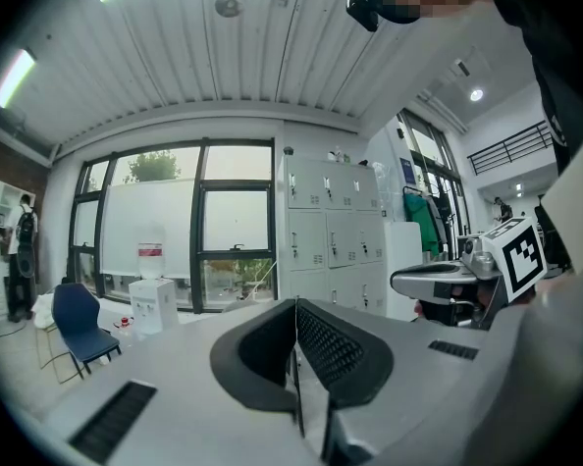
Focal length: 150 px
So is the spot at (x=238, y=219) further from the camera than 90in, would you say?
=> no
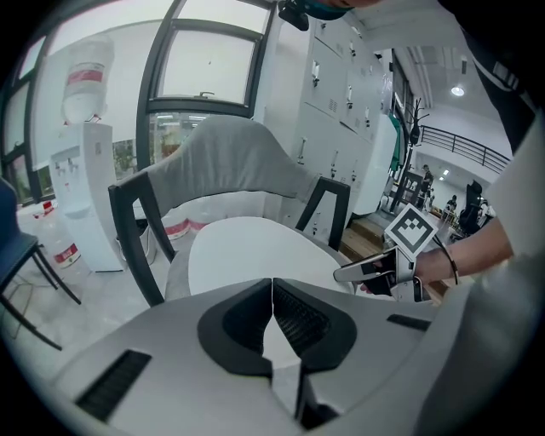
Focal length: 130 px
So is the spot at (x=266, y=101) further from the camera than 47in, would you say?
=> no
